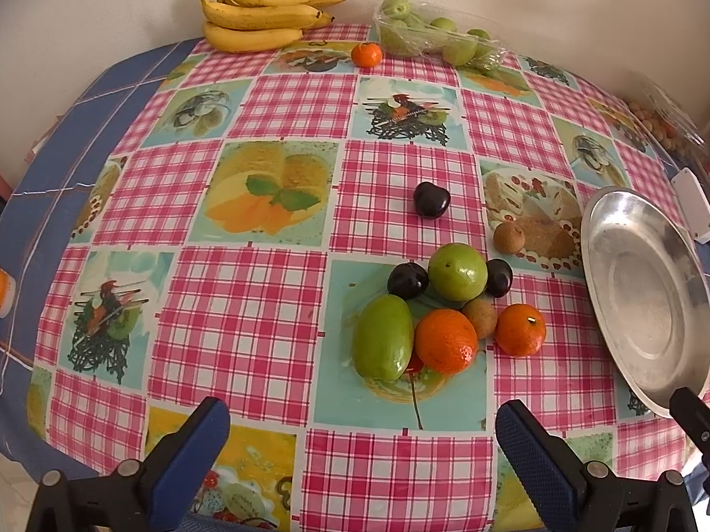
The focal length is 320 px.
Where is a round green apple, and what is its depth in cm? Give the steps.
Position in the image: (458, 273)
Edge pixels: (439, 296), (477, 250)
Size in the image = sqrt((477 - 439)^2 + (296 - 250)^2) = 60 px
Physical size: about 3.8 cm
Depth = focal length * physical size / size in the image = 320 * 3.8 / 60 = 20.3 cm
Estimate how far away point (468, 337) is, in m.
0.183
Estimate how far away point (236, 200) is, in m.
0.247
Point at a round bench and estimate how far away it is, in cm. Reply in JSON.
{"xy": [261, 304], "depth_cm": 21.8}
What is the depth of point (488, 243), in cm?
24.1
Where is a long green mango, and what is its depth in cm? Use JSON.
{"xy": [383, 338], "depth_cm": 18.0}
